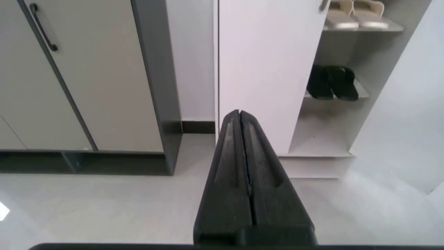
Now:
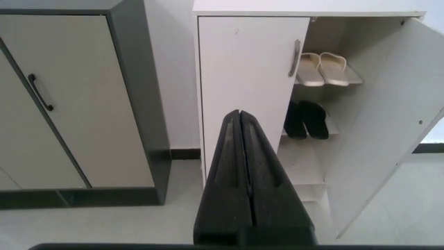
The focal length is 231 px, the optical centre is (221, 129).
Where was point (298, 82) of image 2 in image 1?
[328, 28]
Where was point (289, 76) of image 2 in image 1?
[320, 10]
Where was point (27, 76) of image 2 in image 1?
[29, 6]
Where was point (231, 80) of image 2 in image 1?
[253, 15]
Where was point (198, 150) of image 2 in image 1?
[213, 123]
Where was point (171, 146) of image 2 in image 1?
[182, 118]
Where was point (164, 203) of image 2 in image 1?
[174, 173]
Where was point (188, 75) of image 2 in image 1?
[203, 33]
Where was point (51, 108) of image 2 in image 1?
[55, 48]
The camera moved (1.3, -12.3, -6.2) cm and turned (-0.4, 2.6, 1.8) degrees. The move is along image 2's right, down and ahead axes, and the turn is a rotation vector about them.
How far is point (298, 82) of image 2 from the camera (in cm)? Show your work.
Match in image 1: (328, 28)
Lens distortion: small
Without the rotation = (328, 28) rotated by (0.4, -2.6, -1.8) degrees = (313, 25)
Shift in y = 25 - 82 = -57 px
Pixels from centre = 25 - 129 = -104 px
Depth = (focal length * move down - pixels from centre * move ahead) / shift = (231 * (-12.3) - (-104) * (-6.2)) / (-57) = (-2841.3 - 644.8) / (-57) = -3486.1 / (-57) = 61.2 cm
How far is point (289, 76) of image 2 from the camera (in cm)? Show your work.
Match in image 1: (320, 10)
Lens distortion: small
Without the rotation = (320, 10) rotated by (0.4, -2.6, -1.8) degrees = (304, 7)
Shift in y = 7 - 76 = -69 px
Pixels from centre = 7 - 129 = -122 px
Depth = (focal length * move down - pixels from centre * move ahead) / shift = (231 * (-12.3) - (-122) * (-6.2)) / (-69) = (-2841.3 - 756.4) / (-69) = -3597.7 / (-69) = 52.1 cm
